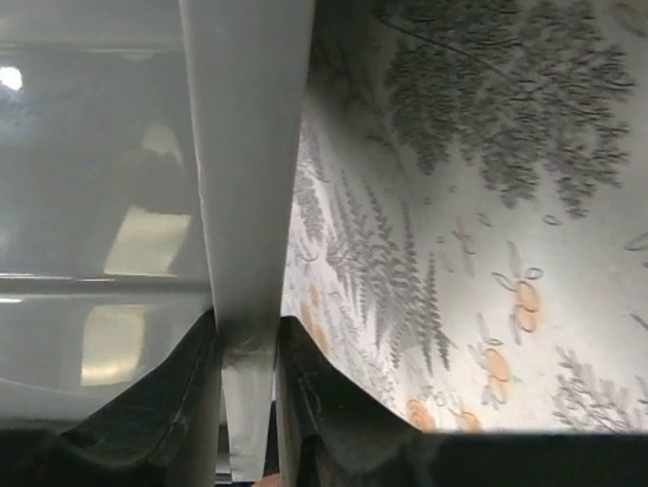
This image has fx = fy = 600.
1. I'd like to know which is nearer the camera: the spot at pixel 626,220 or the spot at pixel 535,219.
The spot at pixel 626,220
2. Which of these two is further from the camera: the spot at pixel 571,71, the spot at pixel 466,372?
The spot at pixel 466,372
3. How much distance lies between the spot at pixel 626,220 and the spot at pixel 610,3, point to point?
Around 4.5 cm
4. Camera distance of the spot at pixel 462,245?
Around 21.2 cm
